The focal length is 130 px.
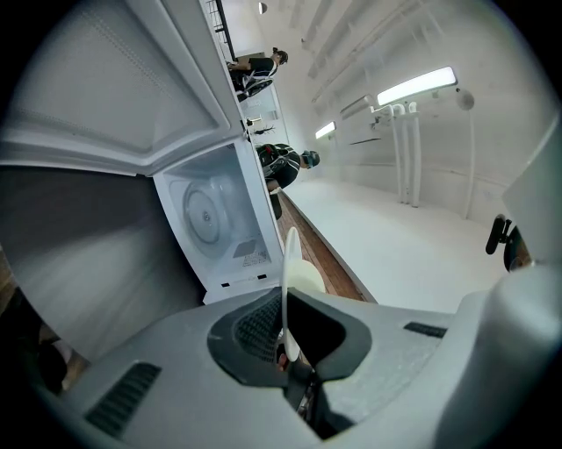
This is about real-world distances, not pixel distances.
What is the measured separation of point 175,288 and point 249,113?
5847 mm

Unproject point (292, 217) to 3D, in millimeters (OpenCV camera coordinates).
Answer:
(185, -41, 2361)

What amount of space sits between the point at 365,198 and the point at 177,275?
2.53m

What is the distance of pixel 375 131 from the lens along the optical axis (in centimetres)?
175.3

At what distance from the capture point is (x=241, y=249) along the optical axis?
417 millimetres

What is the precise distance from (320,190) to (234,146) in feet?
10.41

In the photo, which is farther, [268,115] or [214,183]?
[268,115]

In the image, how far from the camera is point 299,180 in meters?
5.12

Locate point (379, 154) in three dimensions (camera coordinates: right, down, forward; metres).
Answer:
(1.889, -1.276, 2.076)

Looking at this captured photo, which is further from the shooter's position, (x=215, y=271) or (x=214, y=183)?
(x=214, y=183)

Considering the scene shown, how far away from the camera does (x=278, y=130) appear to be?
4446 mm

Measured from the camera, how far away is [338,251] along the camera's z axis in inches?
43.46

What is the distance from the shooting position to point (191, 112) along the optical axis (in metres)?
0.12

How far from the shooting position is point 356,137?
7.435 ft

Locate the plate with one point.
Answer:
(289, 272)

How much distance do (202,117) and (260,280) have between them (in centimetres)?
34.2

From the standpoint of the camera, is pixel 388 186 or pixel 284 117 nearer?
pixel 388 186

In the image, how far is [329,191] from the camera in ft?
9.63
